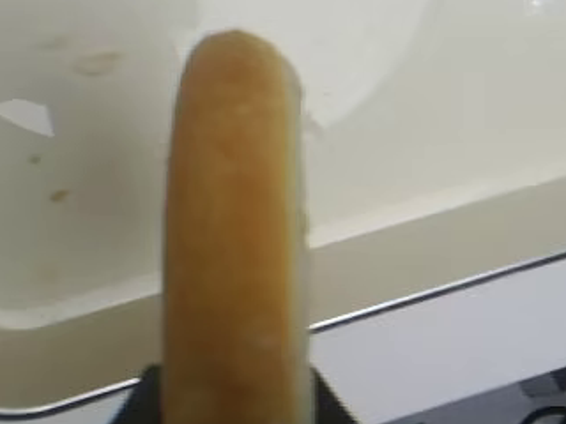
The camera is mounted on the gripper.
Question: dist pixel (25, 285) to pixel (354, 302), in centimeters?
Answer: 8.5 cm

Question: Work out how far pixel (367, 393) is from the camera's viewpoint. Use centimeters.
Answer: 27.0 cm

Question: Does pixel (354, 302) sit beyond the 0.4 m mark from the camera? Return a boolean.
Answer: false

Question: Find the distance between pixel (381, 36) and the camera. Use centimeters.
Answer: 22.1 cm

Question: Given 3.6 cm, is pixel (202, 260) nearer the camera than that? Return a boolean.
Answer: false

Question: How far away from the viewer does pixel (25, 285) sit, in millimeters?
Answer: 217 mm

